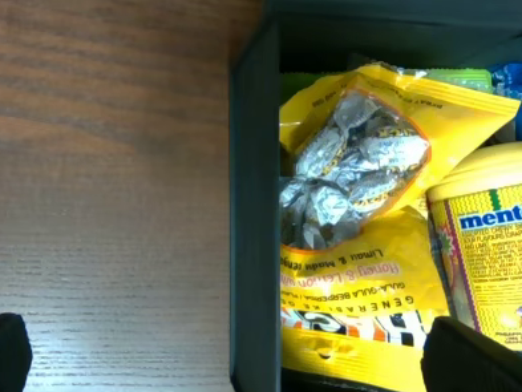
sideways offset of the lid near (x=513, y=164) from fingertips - right 133 millimetres
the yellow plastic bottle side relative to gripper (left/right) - right
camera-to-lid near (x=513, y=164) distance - 195 millimetres
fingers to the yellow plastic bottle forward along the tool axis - 88 millimetres
